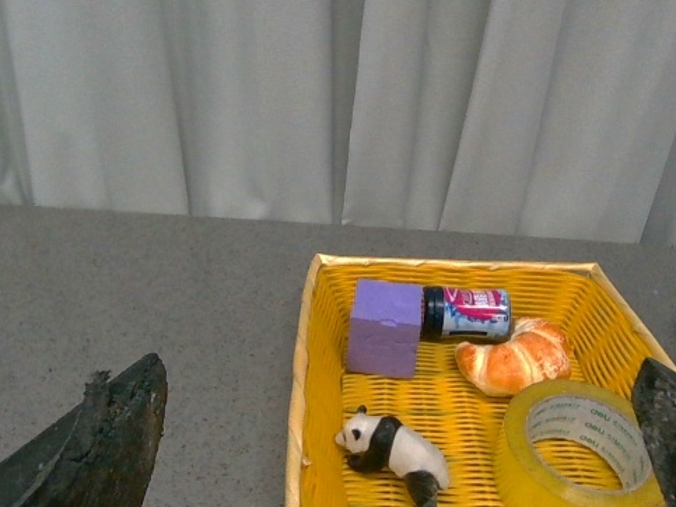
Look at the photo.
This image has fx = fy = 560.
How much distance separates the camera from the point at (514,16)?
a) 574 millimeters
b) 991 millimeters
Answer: a
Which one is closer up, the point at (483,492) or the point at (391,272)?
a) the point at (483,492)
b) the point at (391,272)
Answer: a
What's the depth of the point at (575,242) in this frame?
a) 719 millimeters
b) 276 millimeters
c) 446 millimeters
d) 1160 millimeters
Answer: a
